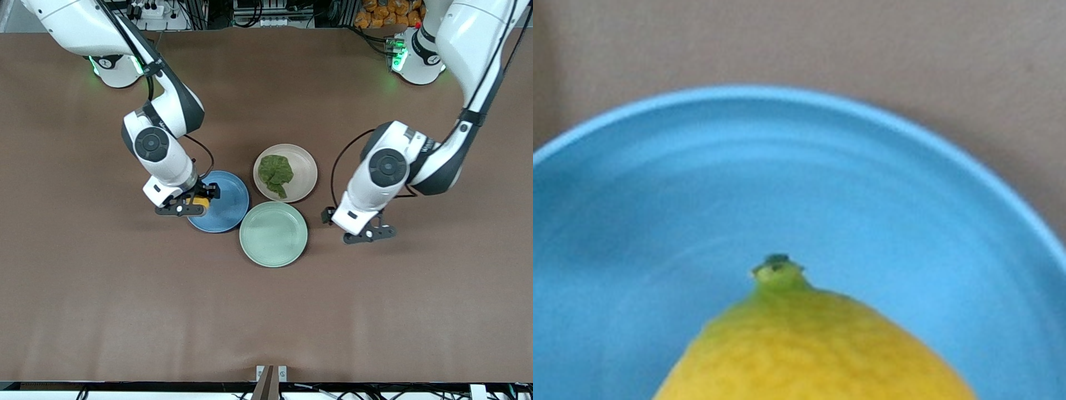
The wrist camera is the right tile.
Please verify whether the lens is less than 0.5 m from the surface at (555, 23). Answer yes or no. yes
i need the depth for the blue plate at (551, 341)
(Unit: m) 0.221 m
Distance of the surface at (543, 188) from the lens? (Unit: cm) 20.4 cm
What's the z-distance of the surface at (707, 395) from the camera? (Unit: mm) 111 mm
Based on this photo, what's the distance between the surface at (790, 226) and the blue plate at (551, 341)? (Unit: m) 0.077 m
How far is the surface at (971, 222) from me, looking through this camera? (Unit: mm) 188 mm
